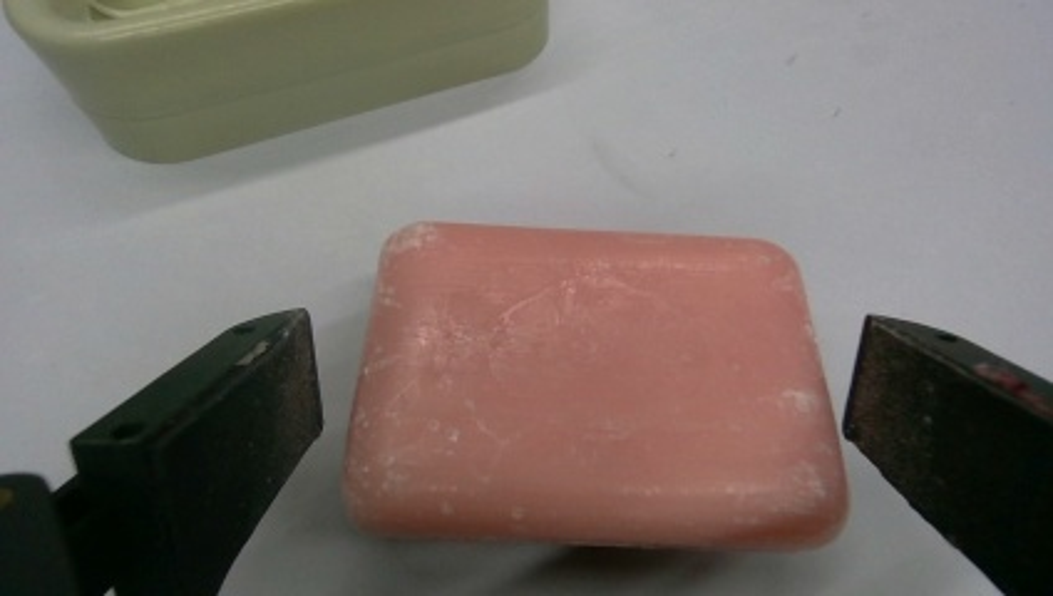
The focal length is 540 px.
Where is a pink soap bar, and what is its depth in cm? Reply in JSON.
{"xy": [594, 401], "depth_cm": 8.1}
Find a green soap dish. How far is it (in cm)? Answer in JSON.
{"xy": [194, 78], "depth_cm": 11.8}
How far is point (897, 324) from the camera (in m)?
0.077
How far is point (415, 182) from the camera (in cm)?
13.3
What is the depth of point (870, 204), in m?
0.136
